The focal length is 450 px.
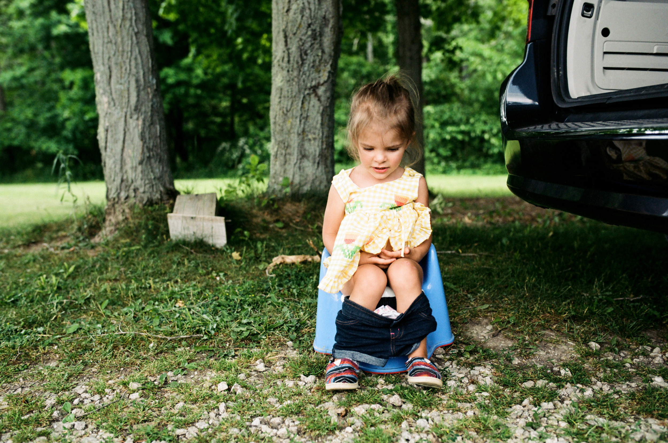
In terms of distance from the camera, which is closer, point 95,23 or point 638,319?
point 638,319

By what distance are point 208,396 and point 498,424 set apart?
1050mm

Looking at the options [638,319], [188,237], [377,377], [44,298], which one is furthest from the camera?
[188,237]

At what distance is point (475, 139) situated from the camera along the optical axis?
16844 mm

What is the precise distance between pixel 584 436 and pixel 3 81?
1912cm

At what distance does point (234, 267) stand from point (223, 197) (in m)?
0.89

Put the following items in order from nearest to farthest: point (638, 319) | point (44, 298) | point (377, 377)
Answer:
point (377, 377) → point (638, 319) → point (44, 298)

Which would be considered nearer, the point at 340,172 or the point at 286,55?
the point at 340,172

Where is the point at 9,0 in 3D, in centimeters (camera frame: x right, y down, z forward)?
(-1233, -841, 1706)

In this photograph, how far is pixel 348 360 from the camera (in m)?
1.82

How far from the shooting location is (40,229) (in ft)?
13.6

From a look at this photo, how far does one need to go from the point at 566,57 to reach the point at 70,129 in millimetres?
16051

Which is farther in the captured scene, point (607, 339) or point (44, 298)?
point (44, 298)

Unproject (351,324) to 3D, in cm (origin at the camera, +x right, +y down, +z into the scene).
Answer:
(7, 42, 185)

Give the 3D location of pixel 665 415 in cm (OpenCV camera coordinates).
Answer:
(111, 65, 150)

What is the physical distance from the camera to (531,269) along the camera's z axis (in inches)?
114

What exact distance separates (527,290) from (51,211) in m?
6.05

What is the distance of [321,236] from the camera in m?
3.66

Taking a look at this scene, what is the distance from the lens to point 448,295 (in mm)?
2633

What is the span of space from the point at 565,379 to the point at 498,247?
179 cm

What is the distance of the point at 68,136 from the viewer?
1515 centimetres

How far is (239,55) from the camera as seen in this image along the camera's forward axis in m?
8.70

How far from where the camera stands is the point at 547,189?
1.84 m
